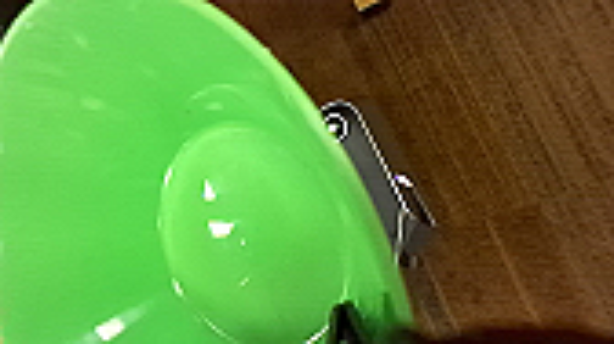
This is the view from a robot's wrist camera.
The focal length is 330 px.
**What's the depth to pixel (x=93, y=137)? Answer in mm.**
I'd estimate 168 millimetres.

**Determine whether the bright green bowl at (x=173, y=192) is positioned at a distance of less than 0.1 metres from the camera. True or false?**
False.

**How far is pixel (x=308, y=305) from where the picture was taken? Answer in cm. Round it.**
The camera is 16 centimetres from pixel (x=308, y=305).

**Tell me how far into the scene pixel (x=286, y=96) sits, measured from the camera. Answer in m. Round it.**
I'd estimate 0.11 metres.

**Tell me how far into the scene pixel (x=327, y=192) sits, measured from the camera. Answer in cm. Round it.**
16 centimetres or so.

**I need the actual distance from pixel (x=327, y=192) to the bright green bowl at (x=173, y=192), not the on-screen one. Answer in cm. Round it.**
It's about 9 centimetres.

